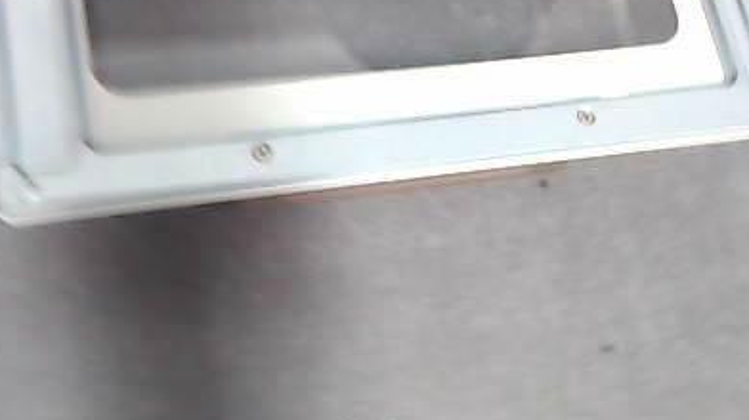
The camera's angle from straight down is 22°.
